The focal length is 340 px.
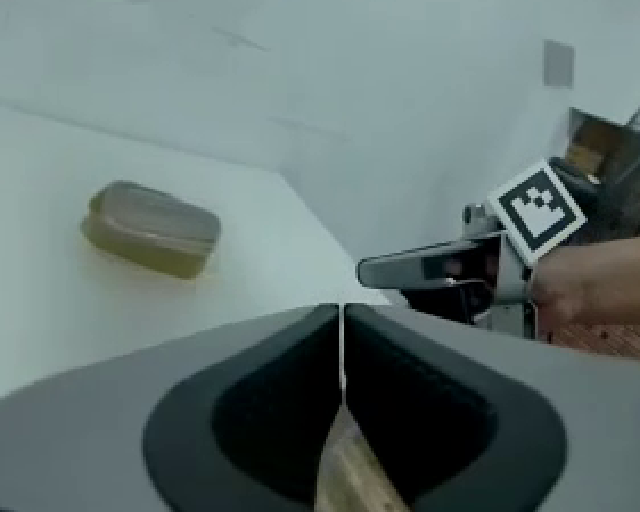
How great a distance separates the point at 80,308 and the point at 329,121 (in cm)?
73.8

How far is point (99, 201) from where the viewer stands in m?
0.396

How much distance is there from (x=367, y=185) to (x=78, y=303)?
902 mm

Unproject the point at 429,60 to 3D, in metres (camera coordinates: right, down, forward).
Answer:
(0.338, -0.585, 0.896)

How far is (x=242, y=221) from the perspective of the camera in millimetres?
617

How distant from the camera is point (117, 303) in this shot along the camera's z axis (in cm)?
36.5

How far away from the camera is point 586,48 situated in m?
1.142

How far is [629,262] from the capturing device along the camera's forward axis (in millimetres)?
249

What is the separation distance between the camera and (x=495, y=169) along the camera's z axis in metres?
1.439

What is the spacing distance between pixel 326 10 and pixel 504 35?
0.772m

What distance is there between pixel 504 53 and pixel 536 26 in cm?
24.9

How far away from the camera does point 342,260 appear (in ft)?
2.146

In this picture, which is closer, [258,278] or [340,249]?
[258,278]

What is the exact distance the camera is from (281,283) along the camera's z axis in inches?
20.60

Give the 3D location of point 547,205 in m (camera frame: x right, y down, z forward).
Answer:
(0.190, -0.032, 0.254)

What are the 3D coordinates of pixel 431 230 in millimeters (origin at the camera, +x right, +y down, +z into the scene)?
(475, -94, 1441)

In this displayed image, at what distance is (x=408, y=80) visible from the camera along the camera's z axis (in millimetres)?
910

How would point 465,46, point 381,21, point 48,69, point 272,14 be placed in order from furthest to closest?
point 465,46, point 381,21, point 272,14, point 48,69

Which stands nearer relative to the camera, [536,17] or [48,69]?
[48,69]

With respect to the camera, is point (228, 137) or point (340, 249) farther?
point (228, 137)

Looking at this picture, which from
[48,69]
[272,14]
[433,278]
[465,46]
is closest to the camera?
[433,278]

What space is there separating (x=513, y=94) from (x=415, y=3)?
2.339 ft

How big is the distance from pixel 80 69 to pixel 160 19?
0.191 m
